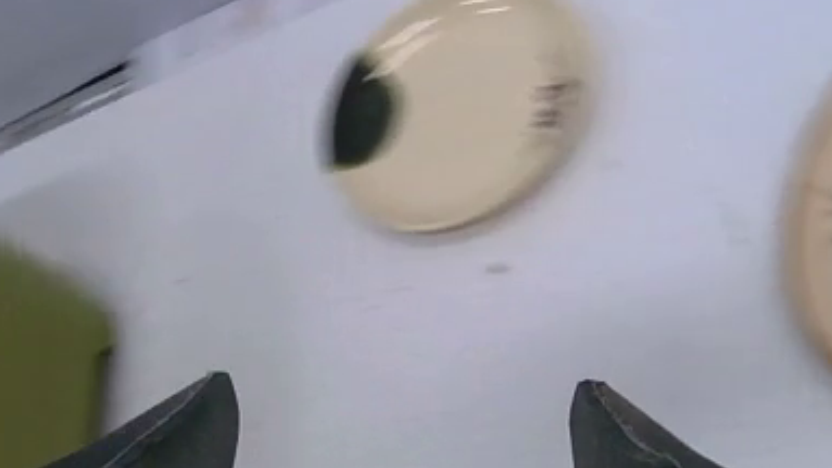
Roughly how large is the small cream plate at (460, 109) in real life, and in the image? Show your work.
Actual span ≈ 15.6 cm
Edges: (340, 185), (580, 25)
Span in the image = sqrt((580 - 340)^2 + (185 - 25)^2) = 288 px
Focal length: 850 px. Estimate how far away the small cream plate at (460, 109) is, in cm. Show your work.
Distance from the camera = focal length * actual span / span in the image = 850 * 15.6 / 288 = 46.0 cm
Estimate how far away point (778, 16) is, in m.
0.399
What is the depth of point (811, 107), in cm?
37.5
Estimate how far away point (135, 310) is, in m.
0.529
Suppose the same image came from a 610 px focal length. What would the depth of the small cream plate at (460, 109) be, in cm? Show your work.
Distance from the camera = focal length * actual span / span in the image = 610 * 15.6 / 288 = 33.0 cm
